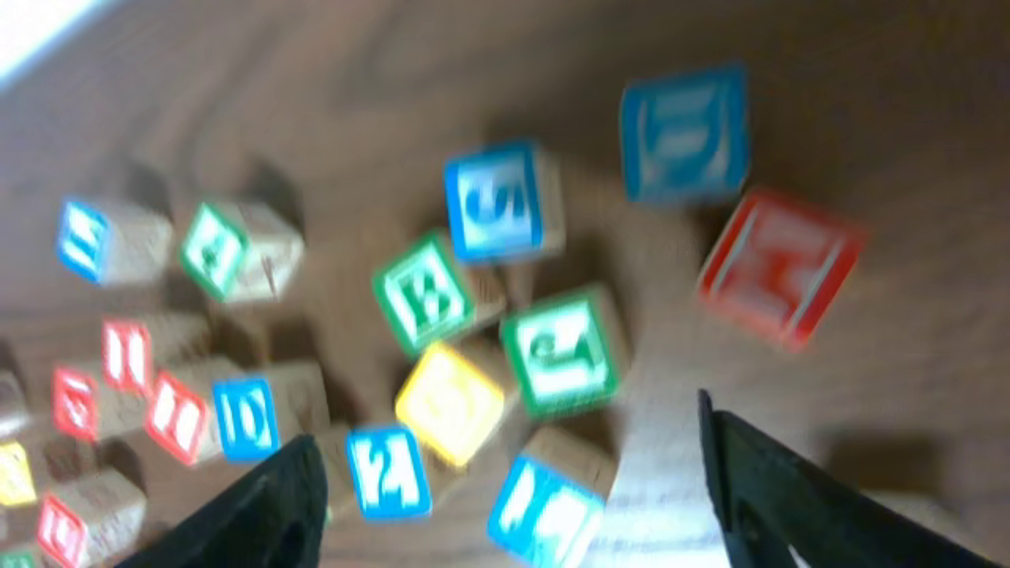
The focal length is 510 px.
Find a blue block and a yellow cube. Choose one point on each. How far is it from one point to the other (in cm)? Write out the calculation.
Blue block: at (384, 450), depth ≈ 17.6 cm
Yellow cube: at (458, 395), depth ≈ 16.4 cm
Difference across the image ≈ 3.4 cm
Depth difference = 17.6 − 16.4 = 1.2 cm
Distance = √(difference across the image² + depth difference²) = √(3.4² + 1.2²) = 3.6 cm
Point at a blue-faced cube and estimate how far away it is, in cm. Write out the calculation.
Position in the image: (685, 144)
Edges: (682, 75), (688, 201)
Size in the image = √((688 − 682)² + (201 − 75)²) = 126 px
Real size ≈ 3.3 cm
Depth = focal length × real size / size in the image = 510 × 3.3 / 126 = 13.4 cm
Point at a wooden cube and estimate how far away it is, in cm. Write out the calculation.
Position in the image: (439, 297)
Edges: (386, 315), (480, 268)
Size in the image = √((480 − 386)² + (315 − 268)²) = 105 px
Real size ≈ 3.5 cm
Depth = focal length × real size / size in the image = 510 × 3.5 / 105 = 17.0 cm
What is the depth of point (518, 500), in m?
0.159
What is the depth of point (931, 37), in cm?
13.9
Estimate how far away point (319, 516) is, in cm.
9.3
